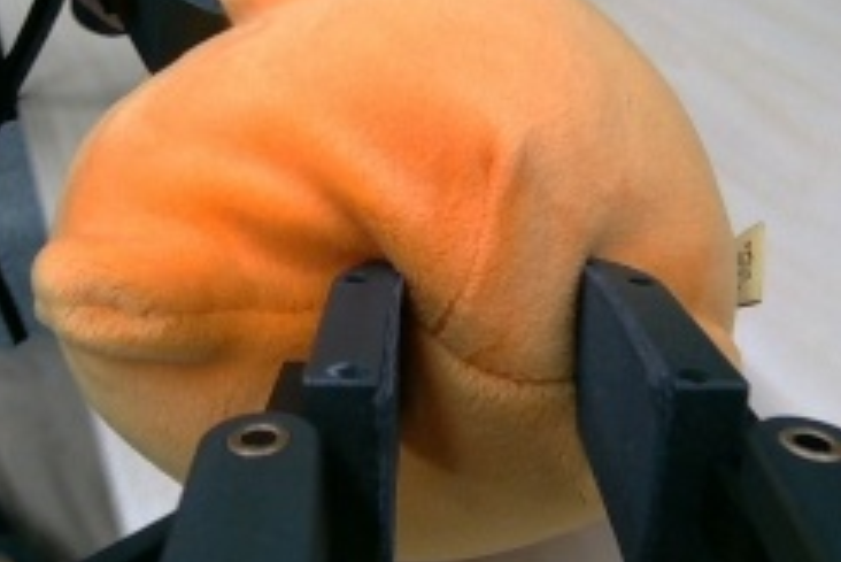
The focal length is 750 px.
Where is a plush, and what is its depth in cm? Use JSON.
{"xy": [425, 122], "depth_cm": 9.7}
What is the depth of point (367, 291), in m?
0.090
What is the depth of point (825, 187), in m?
0.254
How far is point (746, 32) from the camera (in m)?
0.331
